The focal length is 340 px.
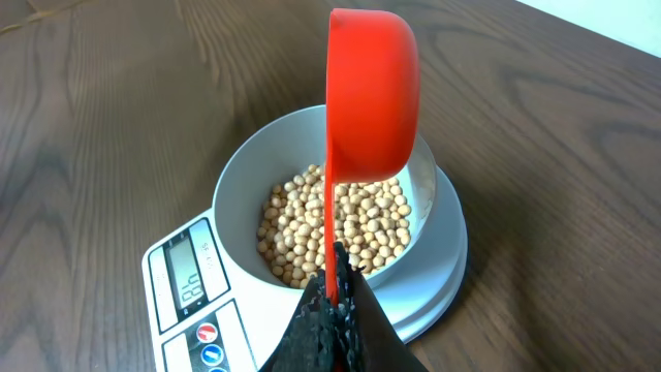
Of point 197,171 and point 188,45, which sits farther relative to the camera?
point 188,45

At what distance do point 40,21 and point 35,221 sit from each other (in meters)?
0.582

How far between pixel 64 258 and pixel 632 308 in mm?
416

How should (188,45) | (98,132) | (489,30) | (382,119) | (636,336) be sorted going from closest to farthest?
(382,119) < (636,336) < (489,30) < (98,132) < (188,45)

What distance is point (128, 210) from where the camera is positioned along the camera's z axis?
0.311m

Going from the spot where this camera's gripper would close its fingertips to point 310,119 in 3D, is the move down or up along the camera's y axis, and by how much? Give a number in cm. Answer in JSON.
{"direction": "up", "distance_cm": 7.6}

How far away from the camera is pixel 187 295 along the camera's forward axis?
227 mm

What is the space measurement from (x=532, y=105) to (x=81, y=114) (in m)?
0.517

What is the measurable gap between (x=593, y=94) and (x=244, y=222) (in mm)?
304

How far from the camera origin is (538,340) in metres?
0.187

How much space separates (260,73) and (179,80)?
0.115m

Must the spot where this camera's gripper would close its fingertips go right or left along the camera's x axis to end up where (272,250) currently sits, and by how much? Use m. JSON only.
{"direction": "left", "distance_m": 0.032}

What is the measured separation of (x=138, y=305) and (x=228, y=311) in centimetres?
8.9

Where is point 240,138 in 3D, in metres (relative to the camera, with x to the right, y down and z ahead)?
(-0.088, -0.046, 0.337)

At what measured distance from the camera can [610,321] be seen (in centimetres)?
18.5

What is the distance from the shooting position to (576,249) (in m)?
0.211

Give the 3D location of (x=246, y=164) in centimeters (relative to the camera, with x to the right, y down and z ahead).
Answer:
(-4.9, -1.2, 20.5)

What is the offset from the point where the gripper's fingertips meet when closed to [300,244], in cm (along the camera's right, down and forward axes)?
(-1.5, -0.1, 9.6)

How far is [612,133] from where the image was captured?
0.256m

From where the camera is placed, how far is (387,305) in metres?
0.178

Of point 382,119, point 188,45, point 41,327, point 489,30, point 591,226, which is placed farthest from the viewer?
point 188,45

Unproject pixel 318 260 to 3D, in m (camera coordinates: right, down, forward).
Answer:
(-0.005, 0.042, 0.184)

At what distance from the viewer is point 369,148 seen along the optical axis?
0.394 feet

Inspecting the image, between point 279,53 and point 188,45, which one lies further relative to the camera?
point 188,45

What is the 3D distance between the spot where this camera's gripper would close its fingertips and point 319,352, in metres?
0.033

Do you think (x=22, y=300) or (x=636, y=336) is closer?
(x=636, y=336)

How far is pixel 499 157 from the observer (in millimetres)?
263
